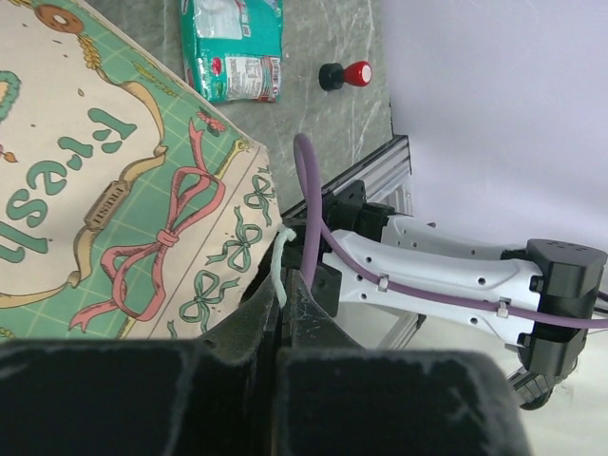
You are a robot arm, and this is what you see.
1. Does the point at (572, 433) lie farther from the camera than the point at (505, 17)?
yes
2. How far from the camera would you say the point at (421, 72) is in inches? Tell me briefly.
It's 28.3 in away.
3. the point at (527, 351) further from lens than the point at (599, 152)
no
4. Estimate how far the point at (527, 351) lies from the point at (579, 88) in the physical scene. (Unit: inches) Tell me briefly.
19.4 in
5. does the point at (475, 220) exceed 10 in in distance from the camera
yes
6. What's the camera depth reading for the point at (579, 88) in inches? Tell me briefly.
Depth: 22.6 in.
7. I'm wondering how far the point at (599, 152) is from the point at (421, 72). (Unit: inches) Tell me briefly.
Straight line: 13.1 in.
